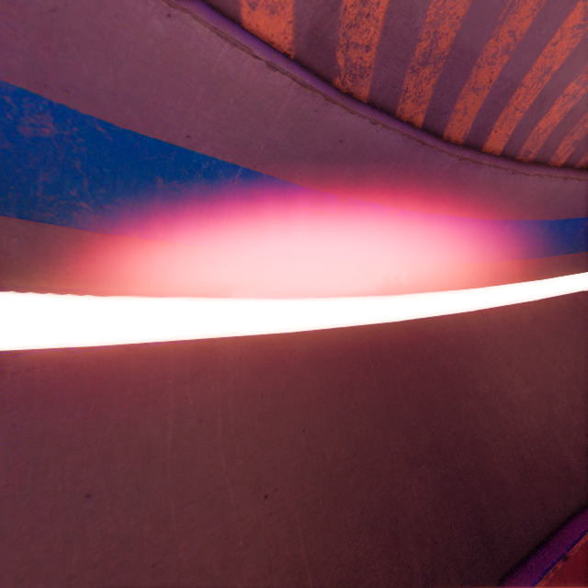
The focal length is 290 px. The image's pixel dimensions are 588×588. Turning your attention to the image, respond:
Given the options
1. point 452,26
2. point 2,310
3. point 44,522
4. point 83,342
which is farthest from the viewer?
point 452,26

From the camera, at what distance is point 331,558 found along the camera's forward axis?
5.11 metres

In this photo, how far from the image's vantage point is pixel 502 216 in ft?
33.3

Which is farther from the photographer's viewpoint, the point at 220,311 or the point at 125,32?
the point at 220,311

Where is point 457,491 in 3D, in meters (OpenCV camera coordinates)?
(3.98, 4.81, 7.18)

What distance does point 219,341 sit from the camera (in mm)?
5469

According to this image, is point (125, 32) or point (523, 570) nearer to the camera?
point (125, 32)

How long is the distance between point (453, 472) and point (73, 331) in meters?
8.83

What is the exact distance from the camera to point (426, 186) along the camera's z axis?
7.80 m

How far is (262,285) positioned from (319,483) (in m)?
3.98

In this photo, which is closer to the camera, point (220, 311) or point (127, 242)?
point (127, 242)

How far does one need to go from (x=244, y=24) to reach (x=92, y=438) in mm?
6249

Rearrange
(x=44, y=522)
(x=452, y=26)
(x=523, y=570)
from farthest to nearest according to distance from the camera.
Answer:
(x=523, y=570)
(x=452, y=26)
(x=44, y=522)

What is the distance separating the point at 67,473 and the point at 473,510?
8583mm

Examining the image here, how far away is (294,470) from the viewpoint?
5.36 m

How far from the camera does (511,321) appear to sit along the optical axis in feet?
35.8

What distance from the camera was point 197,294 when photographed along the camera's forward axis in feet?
17.6

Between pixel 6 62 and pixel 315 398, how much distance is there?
22.1 ft

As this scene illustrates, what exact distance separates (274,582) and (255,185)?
6.60 meters

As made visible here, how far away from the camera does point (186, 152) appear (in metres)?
4.75

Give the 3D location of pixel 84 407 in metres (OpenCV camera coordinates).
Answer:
(-2.86, 1.54, 4.00)

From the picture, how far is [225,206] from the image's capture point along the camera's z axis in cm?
555

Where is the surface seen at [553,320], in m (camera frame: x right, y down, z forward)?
(10.39, 1.05, 11.77)
